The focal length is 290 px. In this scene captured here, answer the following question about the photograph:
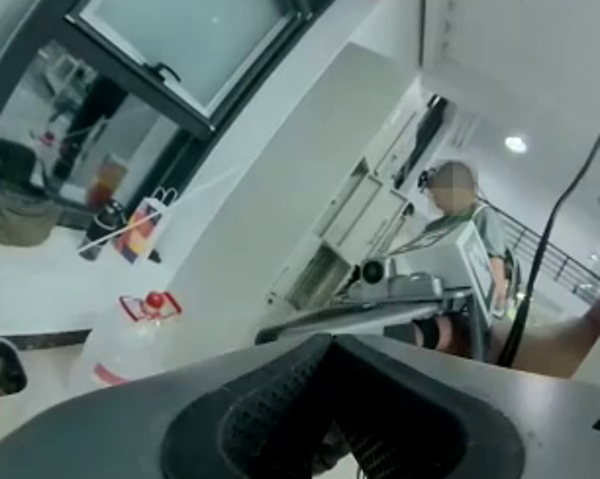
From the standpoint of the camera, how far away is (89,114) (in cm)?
115.6

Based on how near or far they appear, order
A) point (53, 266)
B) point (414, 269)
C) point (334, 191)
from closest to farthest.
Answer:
1. point (414, 269)
2. point (53, 266)
3. point (334, 191)

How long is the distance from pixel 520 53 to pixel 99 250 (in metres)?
2.819

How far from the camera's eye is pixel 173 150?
4.848 ft

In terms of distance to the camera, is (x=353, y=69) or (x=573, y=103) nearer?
(x=353, y=69)

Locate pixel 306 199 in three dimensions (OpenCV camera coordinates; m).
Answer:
(0.029, -0.174, 1.276)

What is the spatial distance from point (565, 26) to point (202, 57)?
2105 millimetres

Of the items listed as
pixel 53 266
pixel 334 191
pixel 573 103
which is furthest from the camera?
pixel 573 103

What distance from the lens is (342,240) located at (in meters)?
1.467

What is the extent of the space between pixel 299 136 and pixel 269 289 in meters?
0.706

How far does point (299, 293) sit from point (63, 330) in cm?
109.7

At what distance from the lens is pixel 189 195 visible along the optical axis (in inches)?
56.04

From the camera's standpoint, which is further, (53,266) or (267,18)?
(267,18)

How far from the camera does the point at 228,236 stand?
53.88 inches

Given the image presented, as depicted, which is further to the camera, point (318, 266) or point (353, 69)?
point (318, 266)

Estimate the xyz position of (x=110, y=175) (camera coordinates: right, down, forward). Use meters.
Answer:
(-1.002, -0.306, 1.408)

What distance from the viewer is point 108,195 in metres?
1.436

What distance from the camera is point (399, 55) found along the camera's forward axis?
73.00 inches

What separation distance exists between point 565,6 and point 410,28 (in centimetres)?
106.7

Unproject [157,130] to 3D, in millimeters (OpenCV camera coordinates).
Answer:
(-773, -562, 1445)

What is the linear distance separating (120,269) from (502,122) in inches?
129.82

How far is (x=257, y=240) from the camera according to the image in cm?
132.5

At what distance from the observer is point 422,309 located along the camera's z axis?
6.98 inches
